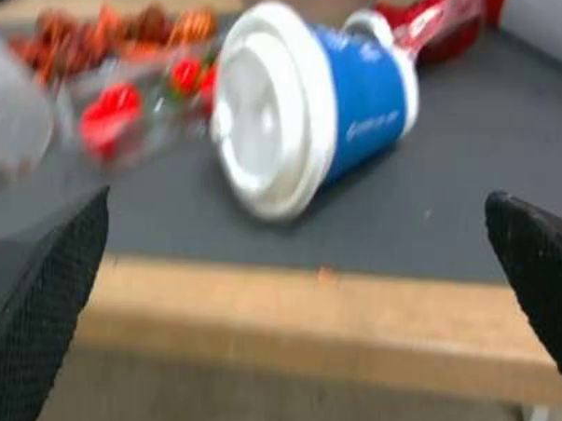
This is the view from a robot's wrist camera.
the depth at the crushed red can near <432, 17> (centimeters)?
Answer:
Roughly 37.2 centimeters
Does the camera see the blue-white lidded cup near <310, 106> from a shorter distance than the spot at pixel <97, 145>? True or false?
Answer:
True
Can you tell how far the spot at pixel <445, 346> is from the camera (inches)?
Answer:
Roughly 8.0 inches
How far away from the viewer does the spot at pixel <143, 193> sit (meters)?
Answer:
Roughly 0.303 meters
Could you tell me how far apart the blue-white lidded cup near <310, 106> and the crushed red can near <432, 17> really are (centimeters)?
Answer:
Roughly 20.2 centimeters
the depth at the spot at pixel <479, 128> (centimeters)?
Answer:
Roughly 33.6 centimeters
